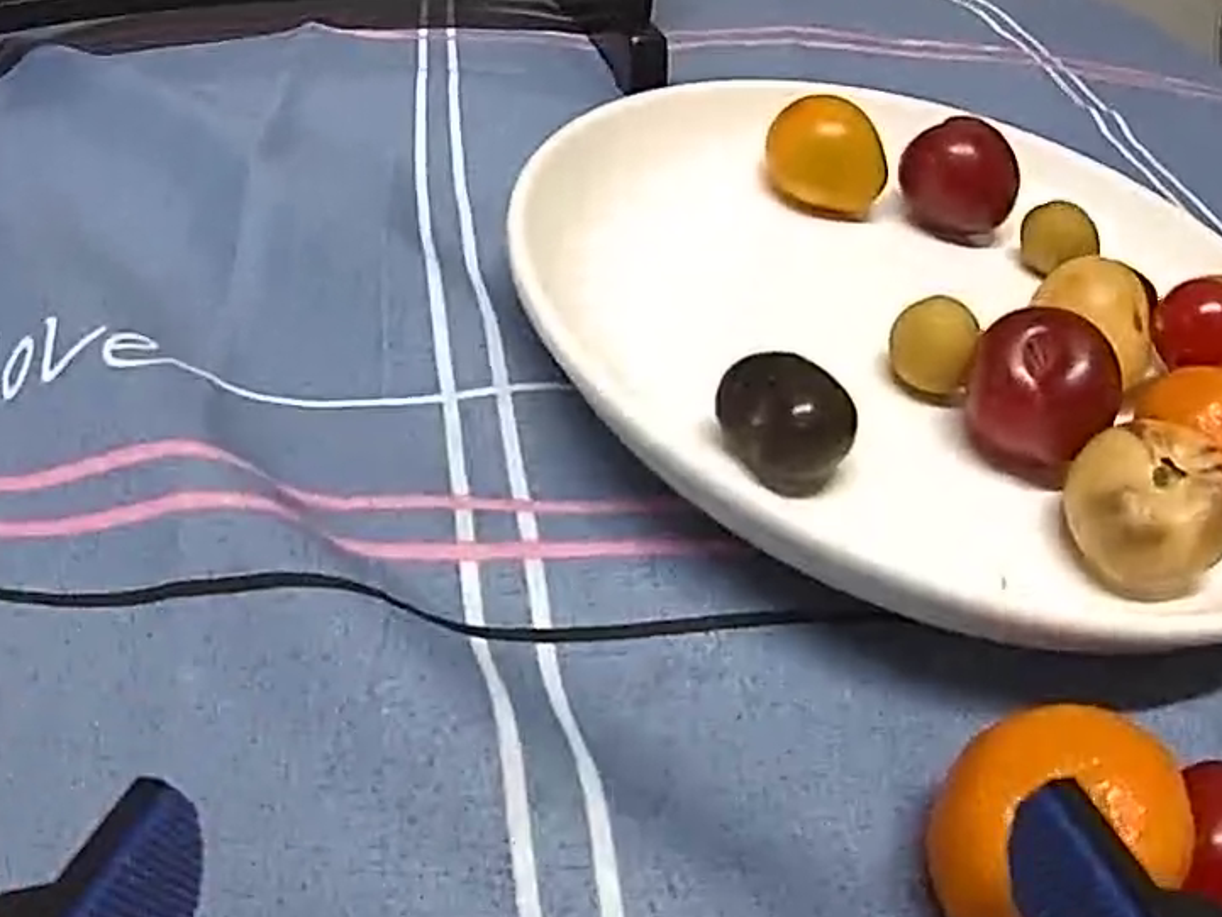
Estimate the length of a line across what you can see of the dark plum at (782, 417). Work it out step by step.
Actual size ≈ 3.2 cm
Opposite edges: (730, 365), (837, 472)
Size in the image = √((837 - 730)² + (472 - 365)²) = 151 px
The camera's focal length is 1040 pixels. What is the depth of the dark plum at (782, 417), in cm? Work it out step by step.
Distance = focal length · actual size / size in the image = 1040 · 3.2 / 151 = 22.0 cm
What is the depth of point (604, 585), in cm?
21.3
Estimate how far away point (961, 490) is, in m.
0.238
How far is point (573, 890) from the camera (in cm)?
16.1
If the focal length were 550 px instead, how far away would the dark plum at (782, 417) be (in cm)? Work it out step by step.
Distance = focal length · actual size / size in the image = 550 · 3.2 / 151 = 11.7 cm
